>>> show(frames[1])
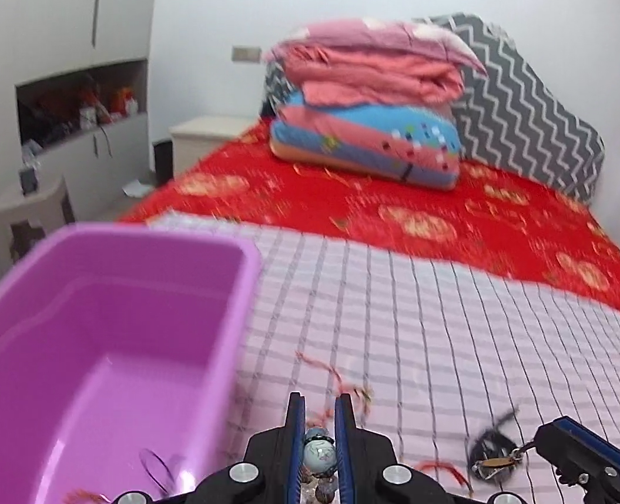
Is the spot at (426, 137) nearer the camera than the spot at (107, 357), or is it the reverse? Of the spot at (426, 137) and the spot at (107, 357), the shallower in depth is the spot at (107, 357).
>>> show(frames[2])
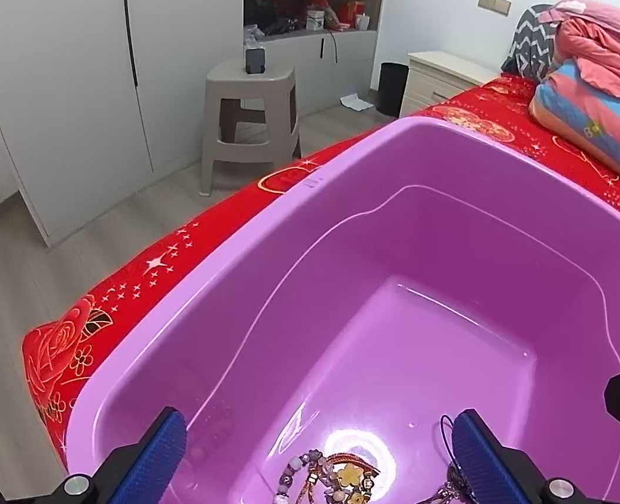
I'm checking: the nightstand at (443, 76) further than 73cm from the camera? yep
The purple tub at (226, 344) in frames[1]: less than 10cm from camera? nope
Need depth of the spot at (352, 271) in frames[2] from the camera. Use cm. Looking through the camera, the spot at (352, 271) in frames[2] is about 30.2cm away.
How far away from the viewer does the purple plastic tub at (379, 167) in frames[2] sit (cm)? Measured from the camera, the purple plastic tub at (379, 167) in frames[2] is 26.7cm away.
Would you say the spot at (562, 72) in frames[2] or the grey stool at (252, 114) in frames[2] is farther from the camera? Of the spot at (562, 72) in frames[2] and the grey stool at (252, 114) in frames[2], the one sitting further away is the grey stool at (252, 114) in frames[2].
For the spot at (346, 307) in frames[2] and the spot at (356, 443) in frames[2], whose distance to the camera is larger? Of the spot at (346, 307) in frames[2] and the spot at (356, 443) in frames[2], the one with the larger depth is the spot at (346, 307) in frames[2].
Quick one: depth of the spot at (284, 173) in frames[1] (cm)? The camera is separated from the spot at (284, 173) in frames[1] by 112.7cm.
